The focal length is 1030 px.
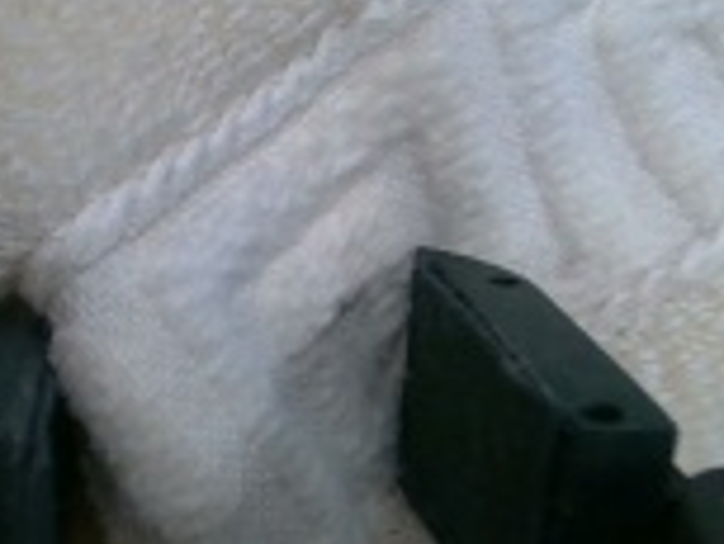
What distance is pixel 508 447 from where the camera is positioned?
0.080 meters

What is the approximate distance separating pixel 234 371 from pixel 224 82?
2.9 centimetres

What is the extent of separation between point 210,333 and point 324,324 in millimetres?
12

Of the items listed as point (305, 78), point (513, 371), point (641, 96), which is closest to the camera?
point (513, 371)

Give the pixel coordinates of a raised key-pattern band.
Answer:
[650, 73]

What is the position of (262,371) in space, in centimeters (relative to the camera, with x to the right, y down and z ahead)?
(-0.9, 0.9, 9.2)

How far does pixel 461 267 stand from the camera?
0.097 m

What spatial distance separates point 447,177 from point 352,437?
31 mm

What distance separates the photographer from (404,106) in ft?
0.368

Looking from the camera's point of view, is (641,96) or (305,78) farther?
(641,96)

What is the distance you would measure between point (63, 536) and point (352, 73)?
0.055 meters

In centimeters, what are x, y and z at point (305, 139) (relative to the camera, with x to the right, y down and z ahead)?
(-0.6, -1.3, 10.2)

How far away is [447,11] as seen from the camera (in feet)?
0.402

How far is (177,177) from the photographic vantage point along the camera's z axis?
0.305 ft

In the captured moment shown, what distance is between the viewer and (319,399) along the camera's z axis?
0.095 metres

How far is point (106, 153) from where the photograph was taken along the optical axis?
0.091 metres

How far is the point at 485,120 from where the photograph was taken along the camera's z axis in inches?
4.66

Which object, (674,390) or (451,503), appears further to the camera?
(674,390)
